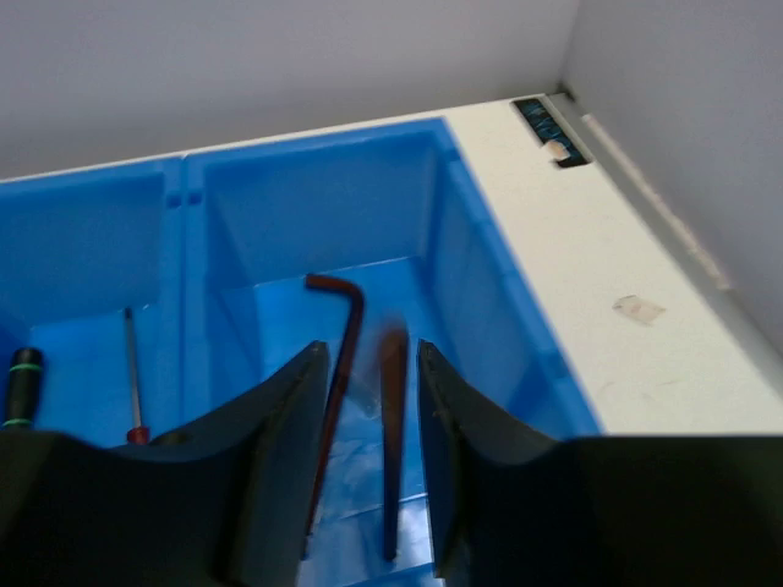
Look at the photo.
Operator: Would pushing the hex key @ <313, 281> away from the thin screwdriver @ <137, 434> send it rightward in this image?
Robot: yes
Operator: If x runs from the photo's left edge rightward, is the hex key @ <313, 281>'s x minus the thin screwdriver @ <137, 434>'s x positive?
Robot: yes
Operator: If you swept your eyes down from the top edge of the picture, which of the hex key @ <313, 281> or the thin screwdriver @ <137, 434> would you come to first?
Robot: the hex key
